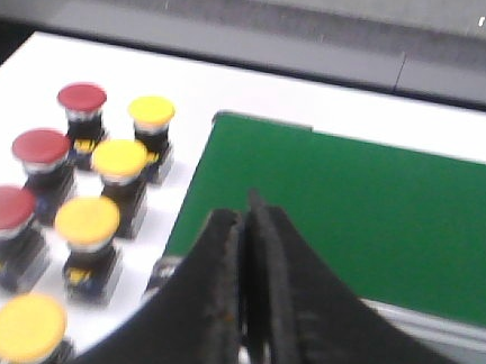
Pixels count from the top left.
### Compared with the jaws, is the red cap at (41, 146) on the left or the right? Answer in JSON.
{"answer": "left"}

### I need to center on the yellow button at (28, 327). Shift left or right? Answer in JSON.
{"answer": "left"}

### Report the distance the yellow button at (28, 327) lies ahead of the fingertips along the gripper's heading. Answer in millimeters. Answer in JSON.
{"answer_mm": 136}

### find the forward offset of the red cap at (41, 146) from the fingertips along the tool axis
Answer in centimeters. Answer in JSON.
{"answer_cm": 26}

